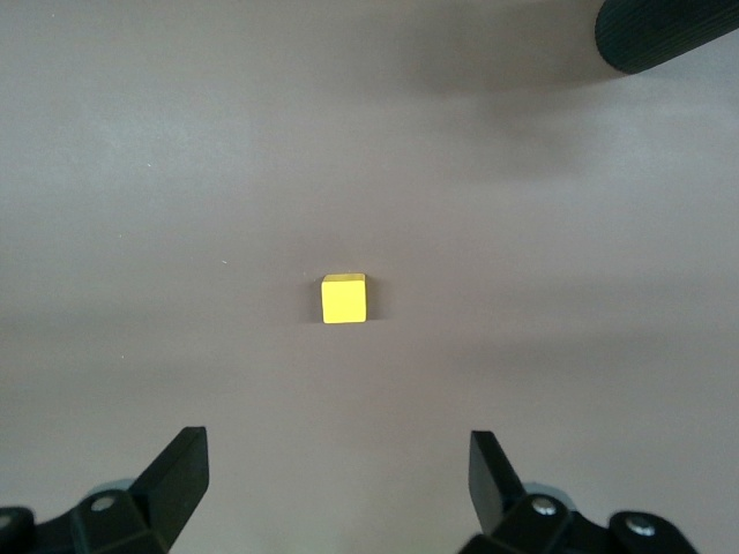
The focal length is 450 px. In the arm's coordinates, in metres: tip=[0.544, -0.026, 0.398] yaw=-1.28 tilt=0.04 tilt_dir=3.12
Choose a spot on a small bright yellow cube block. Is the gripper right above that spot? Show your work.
Small bright yellow cube block: pixel (342, 291)
Spot straight below the gripper: (363, 283)
Gap right in the image ≈ -0.024 m
Gap up in the image ≈ -0.008 m
Image right, in the arm's axes = (cos(yaw), sin(yaw)) = (cos(-1.28), sin(-1.28)) = (0.287, -0.958)
Image up, in the arm's axes = (-sin(yaw), cos(yaw)) = (0.958, 0.287)
Move = gap right * image right + gap up * image up = -0.024 * (0.287, -0.958) + (-0.008) * (0.958, 0.287) = (-0.015, 0.021) m
New position = tip + move = (0.544, -0.026) + (-0.015, 0.021) = (0.529, -0.005) m
Distance to move = sqrt((-0.015)^2 + 0.021^2) = 0.026 m
Lined up (within 0.02 m)? 0.026 >= 0.02, so no
